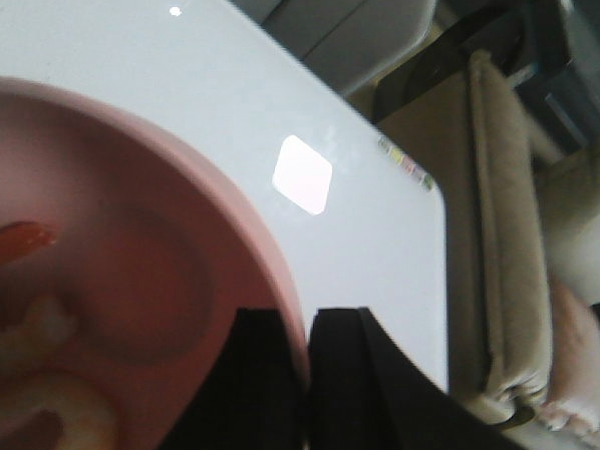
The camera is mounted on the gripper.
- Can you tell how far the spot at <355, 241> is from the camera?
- 660 millimetres or so.
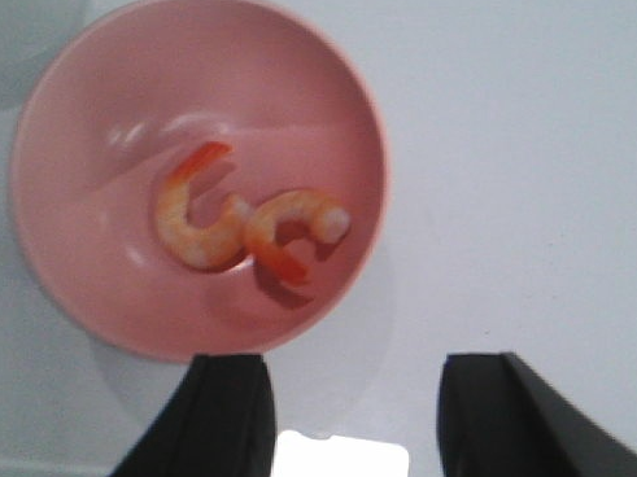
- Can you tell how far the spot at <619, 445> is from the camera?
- 83 millimetres or so.
